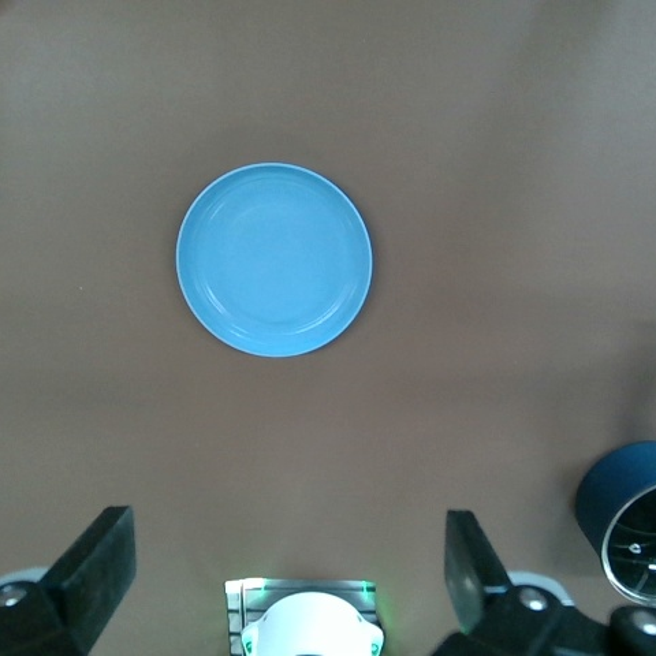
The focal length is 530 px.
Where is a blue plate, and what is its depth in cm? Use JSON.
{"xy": [274, 256], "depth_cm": 55.7}
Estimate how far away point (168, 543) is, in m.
0.665
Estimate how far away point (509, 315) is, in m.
0.583
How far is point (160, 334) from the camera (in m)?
0.586
